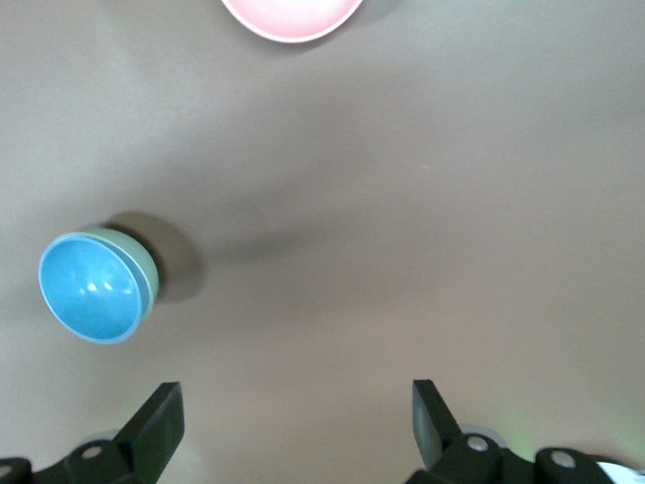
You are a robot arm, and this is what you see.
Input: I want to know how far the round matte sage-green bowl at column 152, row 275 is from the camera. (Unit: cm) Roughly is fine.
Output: About 46cm from the camera.
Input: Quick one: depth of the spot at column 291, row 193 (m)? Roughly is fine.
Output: The camera is 0.43m from the spot at column 291, row 193.
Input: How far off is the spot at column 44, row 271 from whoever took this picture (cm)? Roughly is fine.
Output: About 46cm.
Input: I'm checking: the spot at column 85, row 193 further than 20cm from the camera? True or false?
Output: True
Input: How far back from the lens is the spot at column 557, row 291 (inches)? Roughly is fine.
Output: Its depth is about 17in.
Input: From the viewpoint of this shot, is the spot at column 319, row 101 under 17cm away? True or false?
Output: False
